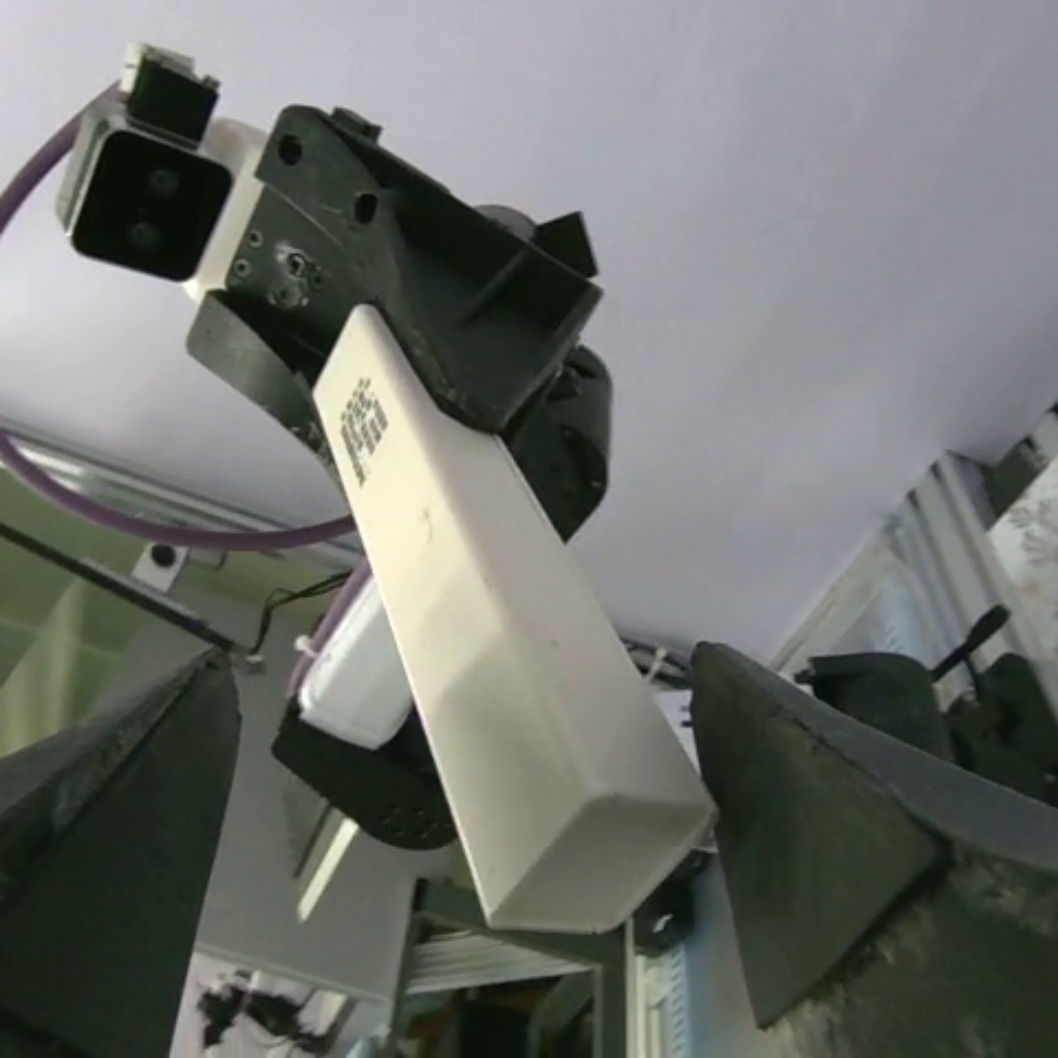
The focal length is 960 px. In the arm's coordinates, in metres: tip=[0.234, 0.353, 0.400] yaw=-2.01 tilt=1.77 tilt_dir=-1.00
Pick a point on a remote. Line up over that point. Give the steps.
Remote: pixel (497, 640)
Going straight down, the gripper lands at: (465, 656)
Offset right in the picture ≈ 0.006 m
Offset up in the picture ≈ -0.004 m
Picture right, in the arm's axes = (cos(yaw), sin(yaw)) = (cos(-2.01), sin(-2.01)) = (-0.425, -0.905)
Picture up, in the arm's axes = (-sin(yaw), cos(yaw)) = (0.905, -0.425)
Move = offset right × picture right + offset up × picture up = 0.006 × (-0.425, -0.905) + (-0.004) × (0.905, -0.425) = (-0.006, -0.004) m
Goal = tip + move = (0.234, 0.353) + (-0.006, -0.004) = (0.228, 0.349) m
Distance to move = √((-0.006)² + (-0.004)²) = 0.007 m
Lined up before the move (within 0.02 m)? 0.007 < 0.02, so yes
